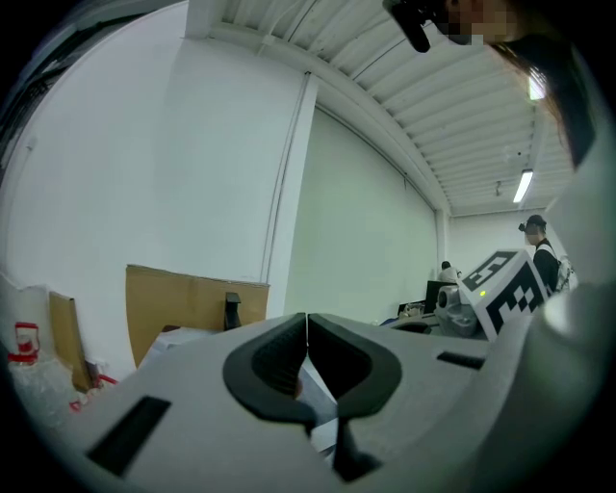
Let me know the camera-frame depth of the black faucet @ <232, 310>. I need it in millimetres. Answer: approx. 441mm
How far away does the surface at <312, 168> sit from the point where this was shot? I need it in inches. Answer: approx. 40.2in
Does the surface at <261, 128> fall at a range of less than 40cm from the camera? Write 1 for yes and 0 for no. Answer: 0
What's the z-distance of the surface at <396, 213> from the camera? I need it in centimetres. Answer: approx. 166.4cm
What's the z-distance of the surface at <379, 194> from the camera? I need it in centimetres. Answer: approx. 148.3cm
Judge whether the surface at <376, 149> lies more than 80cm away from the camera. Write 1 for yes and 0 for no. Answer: 1
